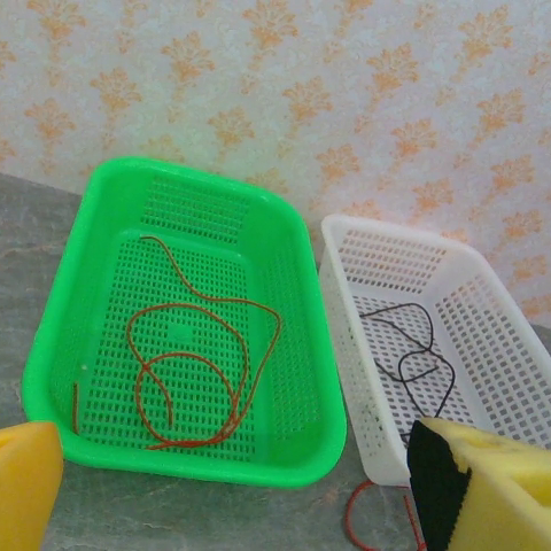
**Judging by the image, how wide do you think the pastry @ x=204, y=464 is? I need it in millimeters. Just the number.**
not found

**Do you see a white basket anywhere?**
yes

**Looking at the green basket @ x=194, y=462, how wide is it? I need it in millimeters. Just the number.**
266

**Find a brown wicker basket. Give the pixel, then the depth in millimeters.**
not in frame

